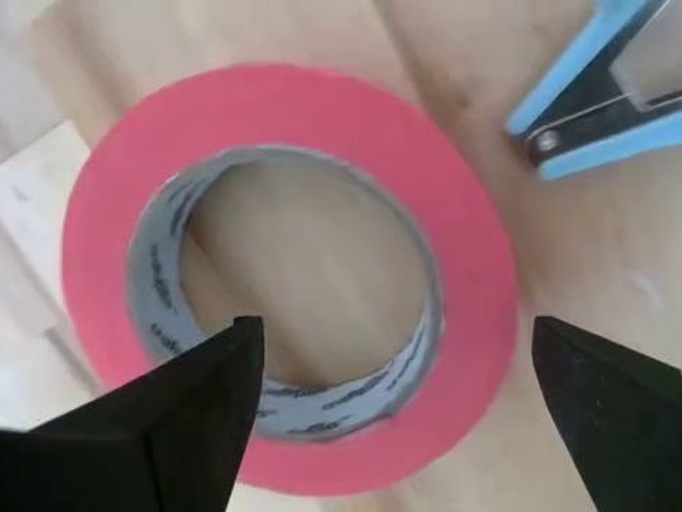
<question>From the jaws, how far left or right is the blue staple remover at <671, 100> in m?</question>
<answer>right: 0.059 meters</answer>
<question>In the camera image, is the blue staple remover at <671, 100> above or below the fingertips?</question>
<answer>above</answer>
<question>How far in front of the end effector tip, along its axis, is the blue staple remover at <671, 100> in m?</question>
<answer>0.012 meters</answer>
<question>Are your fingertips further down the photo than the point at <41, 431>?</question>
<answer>no</answer>
